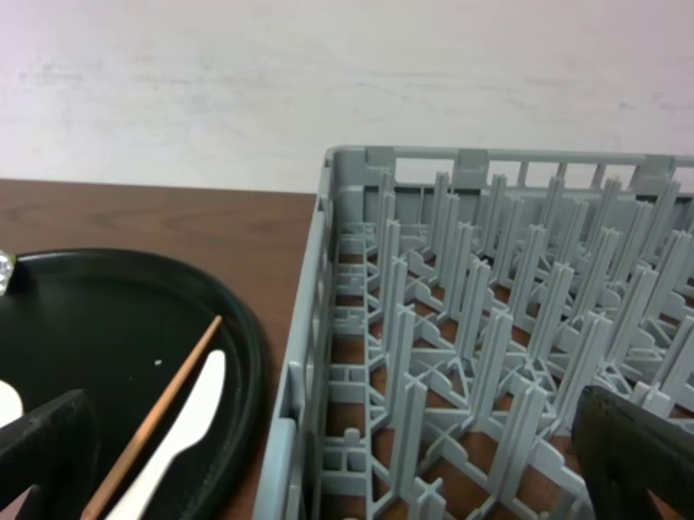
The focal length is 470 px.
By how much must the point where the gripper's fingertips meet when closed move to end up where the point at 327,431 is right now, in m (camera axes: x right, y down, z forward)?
(-0.010, 0.071, 0.194)

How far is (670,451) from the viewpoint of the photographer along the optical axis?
0.070 meters

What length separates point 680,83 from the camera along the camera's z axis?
0.527m

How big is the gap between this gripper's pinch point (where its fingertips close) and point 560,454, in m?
0.218

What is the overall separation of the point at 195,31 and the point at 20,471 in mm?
568

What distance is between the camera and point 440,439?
27.7cm

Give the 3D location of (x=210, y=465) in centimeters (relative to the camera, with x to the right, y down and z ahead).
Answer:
(-7.8, 11.7, 26.4)

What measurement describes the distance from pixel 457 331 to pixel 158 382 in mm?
227

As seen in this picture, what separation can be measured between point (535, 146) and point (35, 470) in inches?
23.47

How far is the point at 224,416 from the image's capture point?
0.961 ft

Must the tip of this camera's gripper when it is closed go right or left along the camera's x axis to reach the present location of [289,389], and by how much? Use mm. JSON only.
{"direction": "left", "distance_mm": 22}

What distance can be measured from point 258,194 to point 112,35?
253 millimetres

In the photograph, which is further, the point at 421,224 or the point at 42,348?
the point at 421,224

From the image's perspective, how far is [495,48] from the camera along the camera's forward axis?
0.523m

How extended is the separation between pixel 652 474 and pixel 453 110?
1.756 feet

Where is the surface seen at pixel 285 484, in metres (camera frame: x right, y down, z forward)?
(-0.021, 0.078, 0.161)

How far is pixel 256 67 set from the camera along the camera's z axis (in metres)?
0.551

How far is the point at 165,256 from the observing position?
0.433 metres

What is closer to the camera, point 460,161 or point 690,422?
point 690,422

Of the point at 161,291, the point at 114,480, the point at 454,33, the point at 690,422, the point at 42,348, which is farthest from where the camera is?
the point at 454,33

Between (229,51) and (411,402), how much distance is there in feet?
1.569

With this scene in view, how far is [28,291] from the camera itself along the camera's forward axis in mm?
412

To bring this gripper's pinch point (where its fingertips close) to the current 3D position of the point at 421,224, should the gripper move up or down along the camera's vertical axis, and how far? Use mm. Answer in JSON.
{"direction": "up", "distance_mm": 72}

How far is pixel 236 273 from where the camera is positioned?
1.491 ft

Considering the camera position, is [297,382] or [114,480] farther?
[114,480]

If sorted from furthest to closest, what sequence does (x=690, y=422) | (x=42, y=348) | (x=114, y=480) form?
1. (x=42, y=348)
2. (x=690, y=422)
3. (x=114, y=480)

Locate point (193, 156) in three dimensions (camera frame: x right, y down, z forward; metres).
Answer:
(-0.203, -0.136, 0.613)
